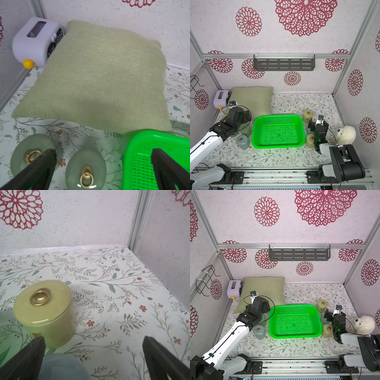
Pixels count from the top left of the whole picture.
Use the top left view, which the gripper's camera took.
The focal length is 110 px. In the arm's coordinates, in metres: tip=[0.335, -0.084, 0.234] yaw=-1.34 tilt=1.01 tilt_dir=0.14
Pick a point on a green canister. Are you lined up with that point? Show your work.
Green canister: pixel (85, 169)
Where the gripper would land if lowered vertically: (98, 158)
Offset right in the image ≈ -0.023 m
Offset up in the image ≈ -0.017 m
Image right, in the arm's axes = (cos(yaw), sin(yaw)) = (cos(-1.34), sin(-1.34)) = (0.229, -0.973)
Image up, in the arm's axes = (-sin(yaw), cos(yaw)) = (0.973, 0.229)
Move = offset right × image right + offset up × image up = -0.023 × (0.229, -0.973) + (-0.017) × (0.973, 0.229) = (-0.022, 0.018) m
New position = tip + move = (0.335, -0.084) + (-0.022, 0.018) = (0.313, -0.066) m
Distance to move = √((-0.022)² + 0.018²) = 0.028 m
Lined up (within 0.02 m)? 0.028 ≥ 0.02, so no
